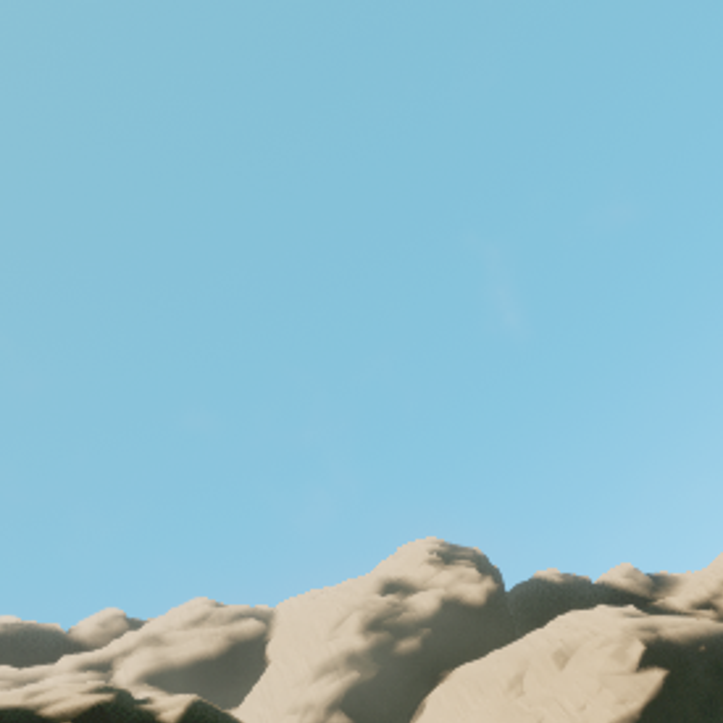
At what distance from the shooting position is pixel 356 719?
227ft

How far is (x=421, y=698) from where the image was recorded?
2780 inches

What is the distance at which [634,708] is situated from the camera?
52.8m

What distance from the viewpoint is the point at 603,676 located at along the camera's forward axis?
56.7 metres

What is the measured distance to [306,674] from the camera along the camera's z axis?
7372 cm
